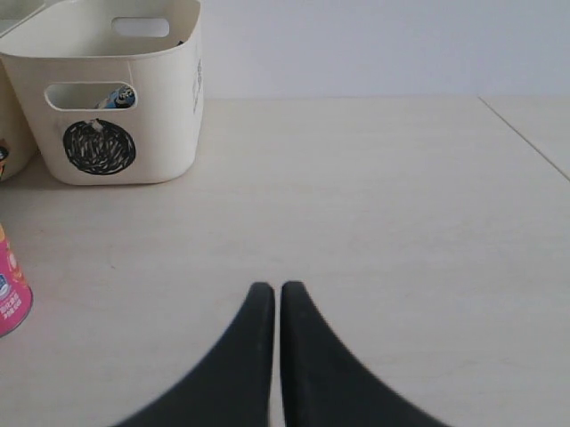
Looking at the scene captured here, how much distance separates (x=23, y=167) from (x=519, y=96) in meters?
0.70

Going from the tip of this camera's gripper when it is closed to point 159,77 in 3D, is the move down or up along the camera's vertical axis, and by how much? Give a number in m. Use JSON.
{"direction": "up", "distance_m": 0.139}

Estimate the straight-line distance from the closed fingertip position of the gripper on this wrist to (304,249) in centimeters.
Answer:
27.5

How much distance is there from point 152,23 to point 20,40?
199 millimetres

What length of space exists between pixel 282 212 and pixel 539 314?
0.762 ft

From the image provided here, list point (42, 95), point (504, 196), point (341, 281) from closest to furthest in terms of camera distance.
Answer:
point (341, 281), point (42, 95), point (504, 196)

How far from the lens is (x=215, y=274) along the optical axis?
367mm

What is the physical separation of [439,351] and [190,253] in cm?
21.5

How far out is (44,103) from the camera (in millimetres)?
406

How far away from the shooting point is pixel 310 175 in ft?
1.63

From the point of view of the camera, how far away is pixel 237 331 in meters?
0.09

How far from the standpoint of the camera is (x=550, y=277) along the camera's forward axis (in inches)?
14.49

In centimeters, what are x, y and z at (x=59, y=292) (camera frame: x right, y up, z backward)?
(-17.8, -7.8, -35.2)

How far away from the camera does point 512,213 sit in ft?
1.44

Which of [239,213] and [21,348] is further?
[239,213]

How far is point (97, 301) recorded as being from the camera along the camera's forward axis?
0.34 m

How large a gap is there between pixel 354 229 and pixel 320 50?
32.6cm

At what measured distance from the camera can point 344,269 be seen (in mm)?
374

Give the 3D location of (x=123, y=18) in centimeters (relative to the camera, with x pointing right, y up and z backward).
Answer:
(-21.7, 24.0, -60.1)

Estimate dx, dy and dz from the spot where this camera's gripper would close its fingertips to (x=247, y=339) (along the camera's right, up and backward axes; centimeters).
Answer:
(-0.6, 0.4, 3.5)

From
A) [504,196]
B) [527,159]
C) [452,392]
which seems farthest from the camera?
[527,159]

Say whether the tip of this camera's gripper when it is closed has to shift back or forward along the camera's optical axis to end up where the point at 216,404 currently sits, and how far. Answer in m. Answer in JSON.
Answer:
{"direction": "back", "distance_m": 0.056}

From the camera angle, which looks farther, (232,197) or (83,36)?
(83,36)

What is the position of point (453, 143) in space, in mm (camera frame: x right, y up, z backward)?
(217, 65, -561)

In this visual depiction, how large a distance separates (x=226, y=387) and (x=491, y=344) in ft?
0.98

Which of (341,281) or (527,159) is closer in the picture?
(341,281)

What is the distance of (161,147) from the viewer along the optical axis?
1.473 feet
